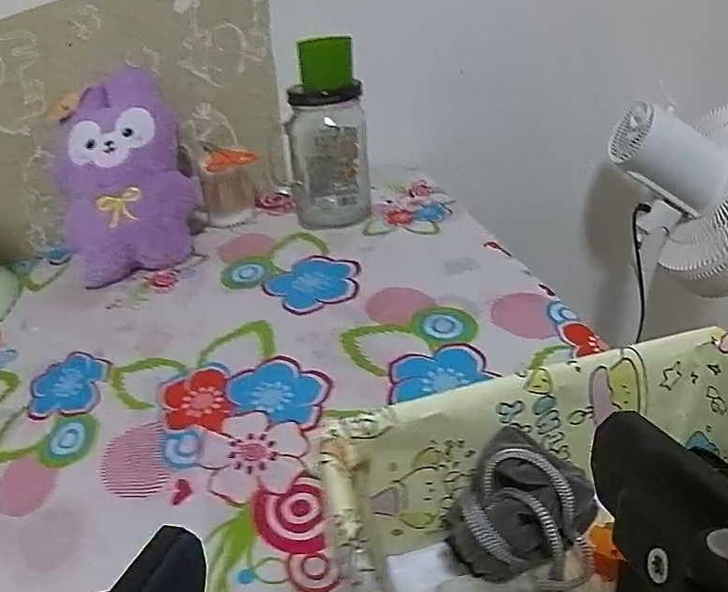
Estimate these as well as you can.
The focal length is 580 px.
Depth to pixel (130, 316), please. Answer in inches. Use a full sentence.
The distance between the lens and pixel (130, 316) is 18.9 inches.
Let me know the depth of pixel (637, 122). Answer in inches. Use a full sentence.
Pixel (637, 122) is at a depth of 25.7 inches.
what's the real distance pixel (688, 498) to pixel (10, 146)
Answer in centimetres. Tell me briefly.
Straight-line distance, pixel (688, 498) to pixel (10, 146): 70.4 centimetres.
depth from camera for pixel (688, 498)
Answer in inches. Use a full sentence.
From the viewpoint of this photo, pixel (688, 498) is 2.7 inches away.
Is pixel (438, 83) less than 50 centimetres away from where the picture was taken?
No.
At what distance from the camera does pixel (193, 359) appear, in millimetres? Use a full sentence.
Relative to the camera, pixel (193, 359) sits at a depth of 417 millimetres.
